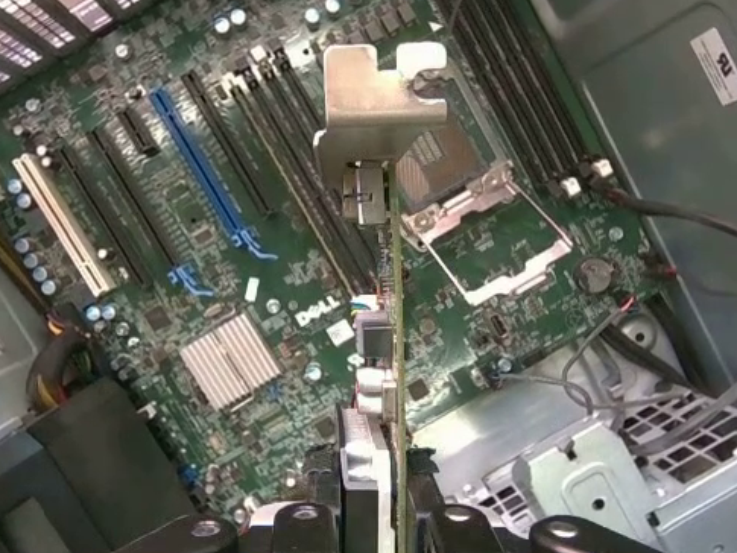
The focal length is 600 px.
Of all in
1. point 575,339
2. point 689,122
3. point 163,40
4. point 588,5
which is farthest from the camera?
point 575,339

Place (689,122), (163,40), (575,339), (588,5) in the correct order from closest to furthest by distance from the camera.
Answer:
(689,122) → (588,5) → (163,40) → (575,339)

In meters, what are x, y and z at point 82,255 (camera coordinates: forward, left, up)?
(0.319, 0.157, 0.011)

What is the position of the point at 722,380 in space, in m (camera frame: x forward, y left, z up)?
(0.372, -0.215, -0.064)

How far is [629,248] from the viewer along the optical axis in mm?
362

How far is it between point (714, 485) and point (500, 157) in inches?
7.89

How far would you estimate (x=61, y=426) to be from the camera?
247mm

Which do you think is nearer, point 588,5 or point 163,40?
point 588,5

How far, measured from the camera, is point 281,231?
34.1 centimetres

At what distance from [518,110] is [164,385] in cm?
25.8

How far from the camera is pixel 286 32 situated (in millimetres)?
333

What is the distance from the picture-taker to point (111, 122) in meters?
0.33

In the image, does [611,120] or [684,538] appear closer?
[684,538]

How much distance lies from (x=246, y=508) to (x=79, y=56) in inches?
10.87

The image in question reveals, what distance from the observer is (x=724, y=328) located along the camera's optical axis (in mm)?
343

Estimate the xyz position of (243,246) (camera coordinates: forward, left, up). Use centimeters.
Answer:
(33.9, 7.1, 1.7)

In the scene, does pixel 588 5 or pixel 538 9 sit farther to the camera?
pixel 538 9

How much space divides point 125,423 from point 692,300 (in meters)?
0.33

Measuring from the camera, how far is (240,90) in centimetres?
32.1

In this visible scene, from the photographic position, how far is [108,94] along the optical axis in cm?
32.7

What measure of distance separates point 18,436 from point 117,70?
0.675 feet

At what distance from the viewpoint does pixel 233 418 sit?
0.35m

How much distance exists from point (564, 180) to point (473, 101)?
6.8 centimetres
